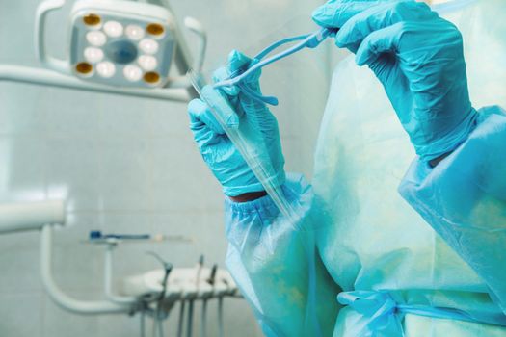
For a two-finger grasp, how wide is the blue latex glove at 221,142? Give it in metres.
About 0.100 meters.

Distance of the blue latex glove at 221,142 from the lens? Give it in metres.
About 1.057 meters.

